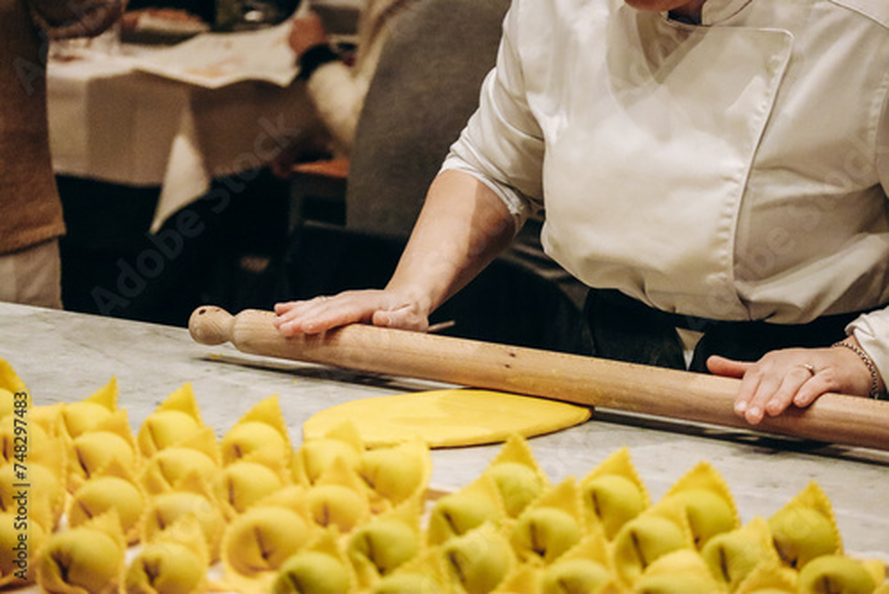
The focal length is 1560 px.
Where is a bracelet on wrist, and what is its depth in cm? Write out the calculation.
Position in the image: (868, 363)
Edges: (843, 340), (879, 395)
Size in pixels = √((879 − 843)² + (395 − 340)²) = 66 px
Actual size ≈ 6.1 cm
Distance from the camera = focal length × actual size / size in pixels = 1560 × 6.1 / 66 = 144.2 cm
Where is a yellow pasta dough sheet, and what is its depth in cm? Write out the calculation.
Position in the image: (448, 418)
Edges: (303, 425), (587, 415)
Size in pixels = √((587 − 303)² + (425 − 415)²) = 284 px
Actual size ≈ 26.4 cm
Distance from the camera = focal length × actual size / size in pixels = 1560 × 26.4 / 284 = 145.0 cm
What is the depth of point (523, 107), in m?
1.693
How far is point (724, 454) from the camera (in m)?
1.411
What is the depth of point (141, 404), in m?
1.477
